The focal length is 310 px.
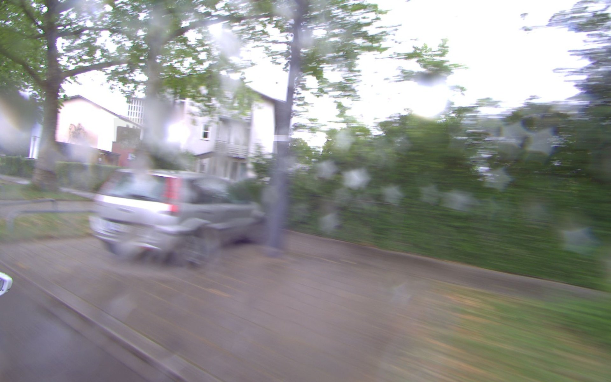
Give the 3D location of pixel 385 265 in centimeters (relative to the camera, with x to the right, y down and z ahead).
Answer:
(173, 137, 686)

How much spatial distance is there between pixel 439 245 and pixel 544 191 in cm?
258

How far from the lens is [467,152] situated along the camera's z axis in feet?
23.9

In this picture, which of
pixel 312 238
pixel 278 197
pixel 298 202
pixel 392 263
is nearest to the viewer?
pixel 278 197

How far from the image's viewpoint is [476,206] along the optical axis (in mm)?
7872

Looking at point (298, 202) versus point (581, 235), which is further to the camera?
point (298, 202)

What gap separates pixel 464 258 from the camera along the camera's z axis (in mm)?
7801

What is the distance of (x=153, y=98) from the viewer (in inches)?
354

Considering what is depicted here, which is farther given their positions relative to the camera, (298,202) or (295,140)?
(298,202)

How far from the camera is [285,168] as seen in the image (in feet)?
20.6

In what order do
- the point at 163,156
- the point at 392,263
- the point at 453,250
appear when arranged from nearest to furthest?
the point at 392,263 < the point at 453,250 < the point at 163,156

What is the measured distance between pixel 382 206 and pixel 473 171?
8.16 feet

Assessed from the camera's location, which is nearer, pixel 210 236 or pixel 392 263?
pixel 210 236

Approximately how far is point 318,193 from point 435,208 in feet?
11.7

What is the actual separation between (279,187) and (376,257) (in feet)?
9.81

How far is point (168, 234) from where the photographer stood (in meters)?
4.66

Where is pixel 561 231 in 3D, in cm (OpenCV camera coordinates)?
(557, 67, 688)

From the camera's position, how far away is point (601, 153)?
6497 millimetres

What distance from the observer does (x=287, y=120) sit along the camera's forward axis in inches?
246

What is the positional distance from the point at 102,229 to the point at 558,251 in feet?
29.5

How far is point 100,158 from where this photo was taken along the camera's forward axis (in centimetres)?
2764

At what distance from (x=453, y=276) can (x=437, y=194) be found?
2.51 meters

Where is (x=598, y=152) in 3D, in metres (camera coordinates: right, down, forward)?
(6.06, -0.95, 6.53)
